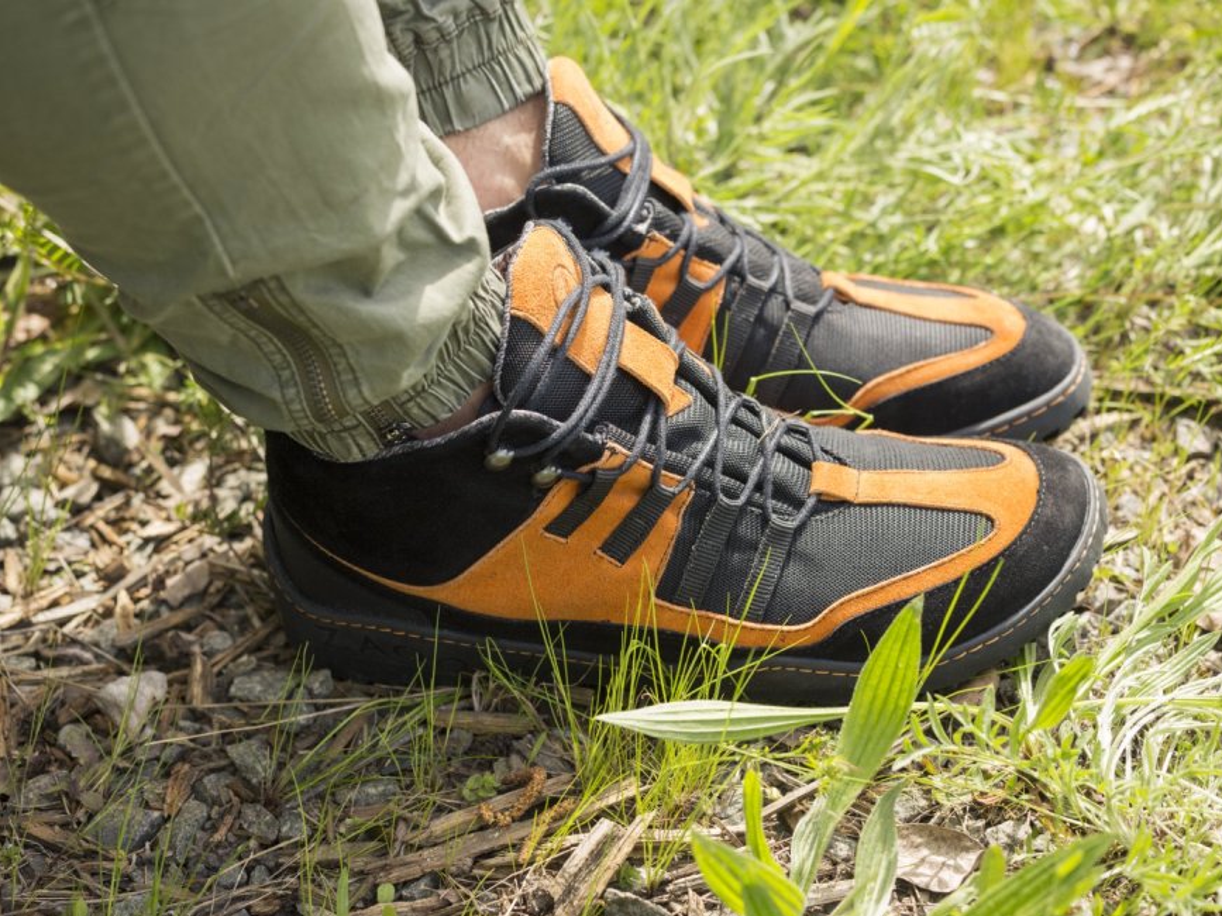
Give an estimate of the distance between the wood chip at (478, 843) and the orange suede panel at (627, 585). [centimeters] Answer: around 10.0cm
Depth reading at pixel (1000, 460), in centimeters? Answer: around 67.9cm
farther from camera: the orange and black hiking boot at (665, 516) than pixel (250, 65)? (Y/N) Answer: Y
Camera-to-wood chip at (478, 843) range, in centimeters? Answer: around 62.0cm
